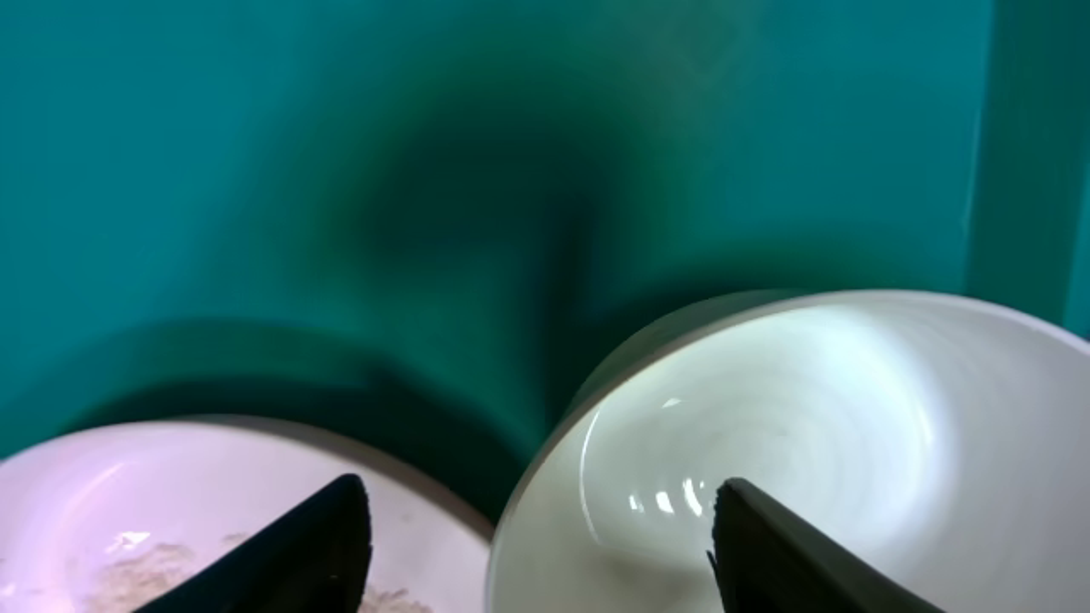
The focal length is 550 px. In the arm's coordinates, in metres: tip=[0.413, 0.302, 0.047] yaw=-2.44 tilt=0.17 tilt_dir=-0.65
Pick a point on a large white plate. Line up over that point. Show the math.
Large white plate: at (133, 499)
Going straight down, the gripper lands at: (547, 396)
Gap right in the image ≈ -0.108 m
Gap up in the image ≈ -0.029 m
Image right, in the arm's axes = (cos(yaw), sin(yaw)) = (cos(-2.44), sin(-2.44)) = (-0.764, -0.645)
Image up, in the arm's axes = (-sin(yaw), cos(yaw)) = (0.645, -0.764)
Move = gap right × image right + gap up × image up = -0.108 × (-0.764, -0.645) + (-0.029) × (0.645, -0.764) = (0.064, 0.092) m
Goal = tip + move = (0.413, 0.302) + (0.064, 0.092) = (0.477, 0.394) m
Distance to move = √(0.064² + 0.092²) = 0.112 m
Already lined up (within 0.02 m)? 0.112 ≥ 0.02, so no
